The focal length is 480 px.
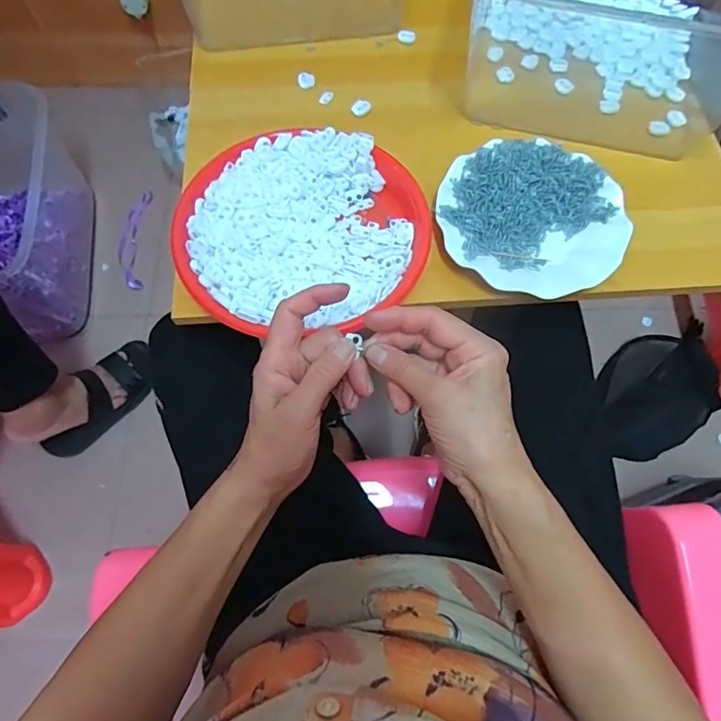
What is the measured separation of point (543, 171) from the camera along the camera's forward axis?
1.571 ft

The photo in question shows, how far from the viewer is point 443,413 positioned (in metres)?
0.282

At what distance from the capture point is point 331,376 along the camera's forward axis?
1.000 ft

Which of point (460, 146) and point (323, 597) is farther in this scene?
point (460, 146)

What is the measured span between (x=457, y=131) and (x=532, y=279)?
8.08 inches

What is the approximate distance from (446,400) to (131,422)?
781mm

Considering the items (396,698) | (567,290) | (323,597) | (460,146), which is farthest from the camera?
(460,146)

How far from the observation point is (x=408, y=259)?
1.483 ft

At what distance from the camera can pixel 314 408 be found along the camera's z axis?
300 mm

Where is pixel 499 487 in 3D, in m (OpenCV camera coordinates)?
(0.081, 0.074, 0.278)

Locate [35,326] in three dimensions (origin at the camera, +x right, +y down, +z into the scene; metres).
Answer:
(-0.598, -0.062, 0.875)

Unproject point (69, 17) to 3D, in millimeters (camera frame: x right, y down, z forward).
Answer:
(-647, -763, 1057)

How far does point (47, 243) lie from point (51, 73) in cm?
52.9

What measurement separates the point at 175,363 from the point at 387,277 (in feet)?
0.800

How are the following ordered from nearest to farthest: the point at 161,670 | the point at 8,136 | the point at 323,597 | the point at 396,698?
the point at 396,698
the point at 161,670
the point at 323,597
the point at 8,136

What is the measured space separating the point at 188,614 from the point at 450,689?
0.552 feet

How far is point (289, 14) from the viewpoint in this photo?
0.618 m

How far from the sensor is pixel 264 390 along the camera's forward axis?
308mm

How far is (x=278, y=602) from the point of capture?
38.3 centimetres

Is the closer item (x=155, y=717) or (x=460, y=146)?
(x=155, y=717)

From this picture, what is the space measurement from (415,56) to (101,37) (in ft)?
3.202

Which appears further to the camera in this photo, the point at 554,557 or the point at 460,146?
the point at 460,146

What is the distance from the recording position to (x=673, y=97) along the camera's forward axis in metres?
0.539
